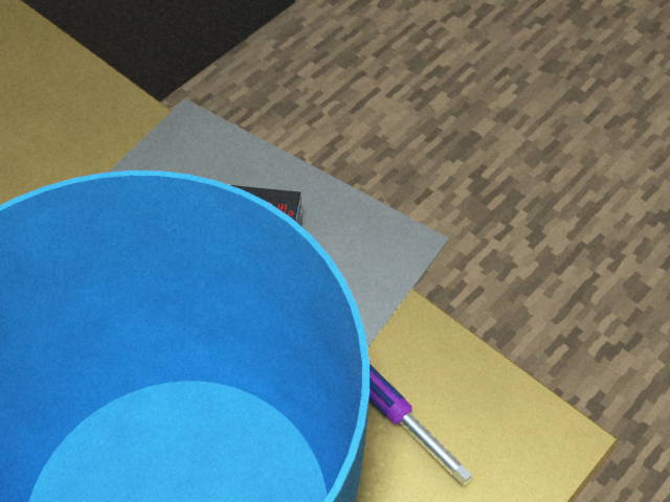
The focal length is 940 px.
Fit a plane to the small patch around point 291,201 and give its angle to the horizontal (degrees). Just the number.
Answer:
1
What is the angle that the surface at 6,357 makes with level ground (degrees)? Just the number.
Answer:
86
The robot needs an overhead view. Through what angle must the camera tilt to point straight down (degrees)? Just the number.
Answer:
34
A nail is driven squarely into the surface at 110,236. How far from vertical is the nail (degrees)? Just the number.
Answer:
89
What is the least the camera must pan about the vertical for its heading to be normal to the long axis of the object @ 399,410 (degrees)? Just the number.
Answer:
49
